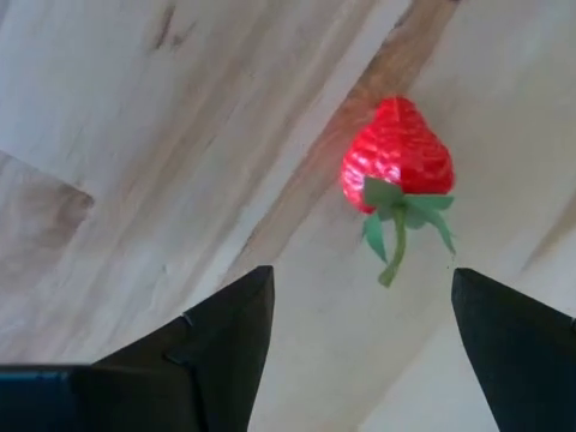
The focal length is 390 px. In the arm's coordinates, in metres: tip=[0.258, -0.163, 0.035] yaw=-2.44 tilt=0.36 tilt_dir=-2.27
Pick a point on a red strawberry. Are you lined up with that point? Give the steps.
Red strawberry: at (397, 174)
Going straight down, the gripper lands at: (330, 255)
Gap right in the image ≈ 0.007 m
Gap up in the image ≈ 0.032 m
Image right, in the arm's axes = (cos(yaw), sin(yaw)) = (cos(-2.44), sin(-2.44)) = (-0.764, -0.645)
Image up, in the arm's axes = (-sin(yaw), cos(yaw)) = (0.645, -0.764)
Move = gap right × image right + gap up × image up = 0.007 × (-0.764, -0.645) + 0.032 × (0.645, -0.764) = (0.015, -0.029) m
Goal = tip + move = (0.258, -0.163) + (0.015, -0.029) = (0.273, -0.192) m
Length of the move = √(0.015² + (-0.029)²) = 0.033 m
Lined up (within 0.02 m)? 0.033 ≥ 0.02, so no
